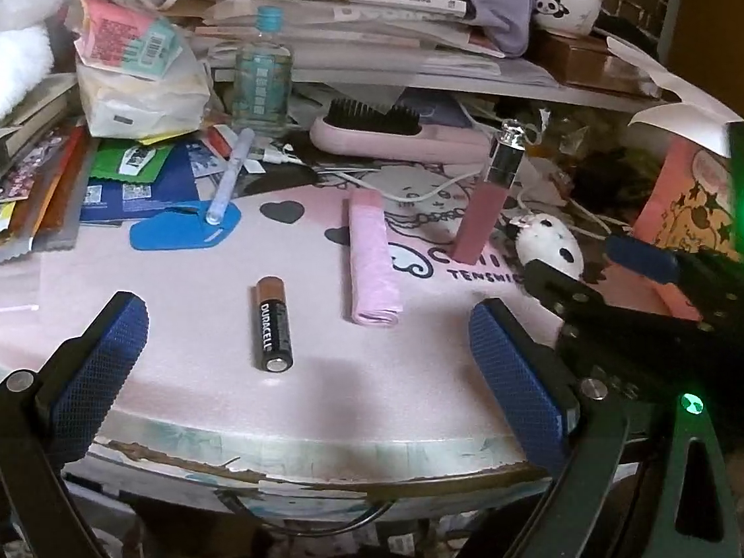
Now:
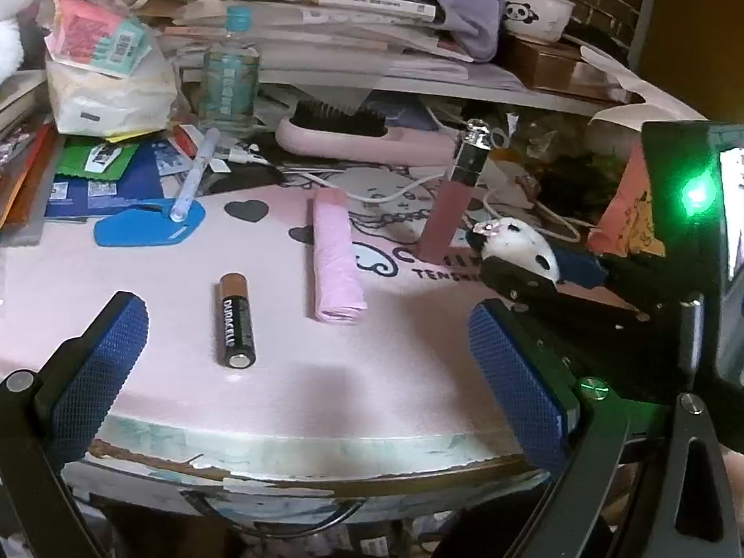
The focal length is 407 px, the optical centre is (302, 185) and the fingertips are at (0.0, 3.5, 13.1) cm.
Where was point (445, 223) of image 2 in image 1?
[481, 222]
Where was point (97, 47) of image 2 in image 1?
[127, 49]
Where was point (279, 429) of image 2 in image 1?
[313, 432]
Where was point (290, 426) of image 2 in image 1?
[323, 430]
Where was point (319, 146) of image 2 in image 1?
[353, 145]
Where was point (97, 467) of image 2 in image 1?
[131, 468]
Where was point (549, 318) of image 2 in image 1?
[583, 322]
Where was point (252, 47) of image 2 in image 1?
[284, 47]
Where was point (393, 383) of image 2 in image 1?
[426, 387]
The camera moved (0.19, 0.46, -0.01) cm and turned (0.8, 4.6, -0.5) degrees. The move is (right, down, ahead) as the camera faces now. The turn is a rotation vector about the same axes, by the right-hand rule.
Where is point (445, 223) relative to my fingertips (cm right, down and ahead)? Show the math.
Same point in image 1: (481, 222)
Lens distortion: small
Without the rotation = (481, 222) rotated by (-0.8, -4.6, 0.5) degrees = (443, 228)
Parallax in y = 228 - 223 = 5 px, too small to triangulate
Estimated depth ~ 23.7 cm
Right of the camera ~ 8.7 cm
Down from the camera ~ 2.3 cm
Offset = (right, down, depth) - fingertips = (8.7, 2.3, 23.7) - (0.0, 3.5, 13.1) = (8.7, -1.2, 10.6) cm
Would closing now pinch that exact spot? no
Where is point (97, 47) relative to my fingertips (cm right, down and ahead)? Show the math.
Same point in image 1: (127, 49)
Lens distortion: too large to triangulate
Estimated depth ~ 28.1 cm
Right of the camera ~ -16.4 cm
Down from the camera ~ -11.0 cm
Offset = (right, down, depth) - fingertips = (-16.4, -11.0, 28.1) - (0.0, 3.5, 13.1) = (-16.4, -14.5, 15.0) cm
Would closing now pinch that exact spot? no
